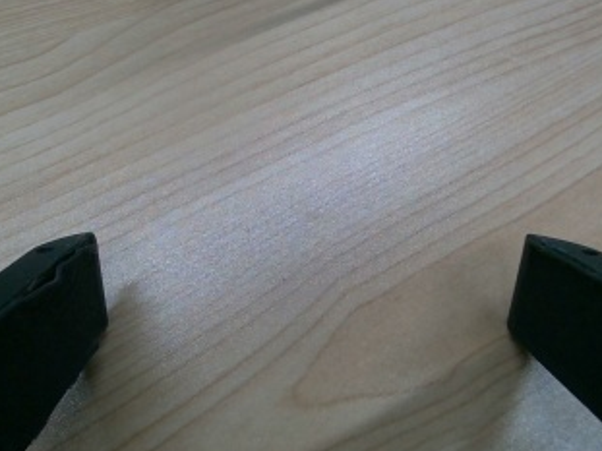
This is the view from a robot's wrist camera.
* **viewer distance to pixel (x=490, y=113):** 129 millimeters
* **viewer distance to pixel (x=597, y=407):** 72 millimeters
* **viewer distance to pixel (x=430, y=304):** 102 millimeters
